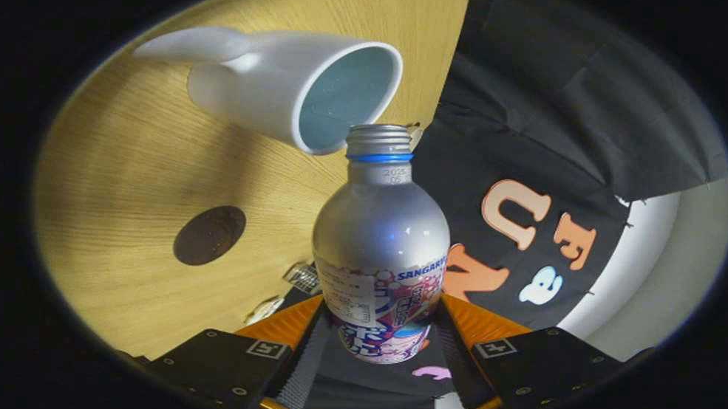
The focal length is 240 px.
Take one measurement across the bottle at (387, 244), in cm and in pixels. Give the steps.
Actual size ≈ 6.1 cm
Opposite edges: (313, 231), (445, 254)
Size in pixels = sqrt((445 - 313)^2 + (254 - 231)^2) = 134 px
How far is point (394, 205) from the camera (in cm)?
9.7
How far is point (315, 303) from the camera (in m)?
0.128
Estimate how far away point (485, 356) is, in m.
0.063
